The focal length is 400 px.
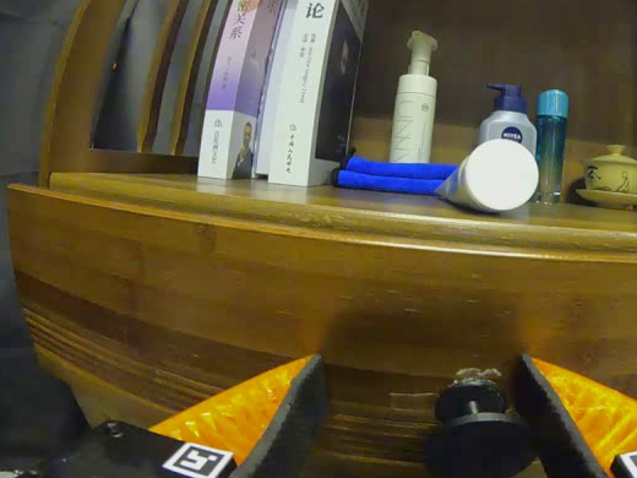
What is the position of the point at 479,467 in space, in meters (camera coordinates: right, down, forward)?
(0.046, 0.090, 0.106)

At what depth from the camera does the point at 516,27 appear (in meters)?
0.424

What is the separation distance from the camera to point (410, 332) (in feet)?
0.479

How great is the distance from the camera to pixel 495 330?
0.137 m

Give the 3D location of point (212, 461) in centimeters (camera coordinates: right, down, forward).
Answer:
(-2.9, 5.8, 7.8)

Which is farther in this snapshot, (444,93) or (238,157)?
(444,93)

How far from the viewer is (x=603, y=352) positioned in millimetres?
126

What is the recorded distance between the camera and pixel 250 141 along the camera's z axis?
1.162ft

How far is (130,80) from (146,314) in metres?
0.745

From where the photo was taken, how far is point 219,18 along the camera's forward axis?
0.344m

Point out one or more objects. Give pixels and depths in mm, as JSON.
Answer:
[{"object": "folded blue cloth", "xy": [392, 169], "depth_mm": 342}, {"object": "smaller pump bottle", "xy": [507, 117], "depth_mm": 356}, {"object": "drawer", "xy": [434, 307], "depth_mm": 141}, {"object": "dark round knob", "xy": [478, 436], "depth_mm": 106}, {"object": "teal bottle", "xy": [553, 142], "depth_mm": 358}, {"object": "small lidded cup", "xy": [616, 172], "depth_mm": 344}]

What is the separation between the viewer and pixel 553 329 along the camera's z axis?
0.428 ft

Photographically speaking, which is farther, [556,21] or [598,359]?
[556,21]

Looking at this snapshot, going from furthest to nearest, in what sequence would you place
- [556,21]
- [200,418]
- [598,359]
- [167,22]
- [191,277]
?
[556,21] → [167,22] → [191,277] → [598,359] → [200,418]

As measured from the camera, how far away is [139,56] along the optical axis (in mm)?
711

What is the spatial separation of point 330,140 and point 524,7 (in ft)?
1.210

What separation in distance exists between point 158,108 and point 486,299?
31.3 centimetres

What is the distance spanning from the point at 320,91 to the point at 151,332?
24.9 cm
